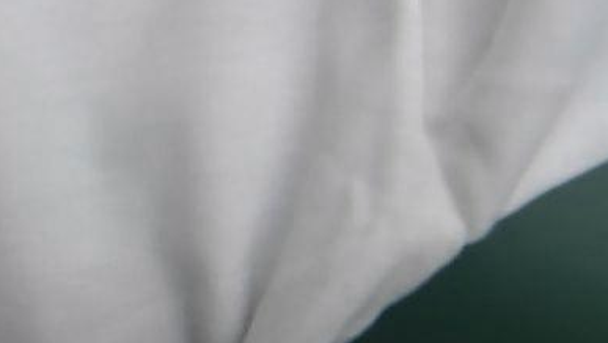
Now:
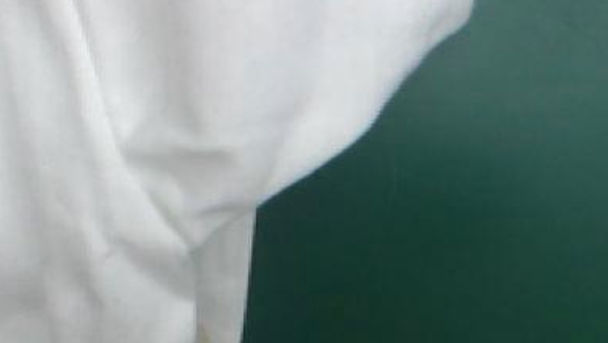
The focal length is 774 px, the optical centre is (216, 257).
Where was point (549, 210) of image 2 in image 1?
out of view
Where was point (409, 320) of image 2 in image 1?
out of view
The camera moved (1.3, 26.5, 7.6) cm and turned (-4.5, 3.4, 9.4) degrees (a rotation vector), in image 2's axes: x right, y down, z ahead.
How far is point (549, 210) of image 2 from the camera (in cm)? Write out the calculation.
In image 1: out of view, so can't triangulate
Depth by eye ≈ 14.3 cm
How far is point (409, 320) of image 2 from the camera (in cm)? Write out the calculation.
In image 1: out of view, so can't triangulate
Depth by eye ≈ 15.3 cm
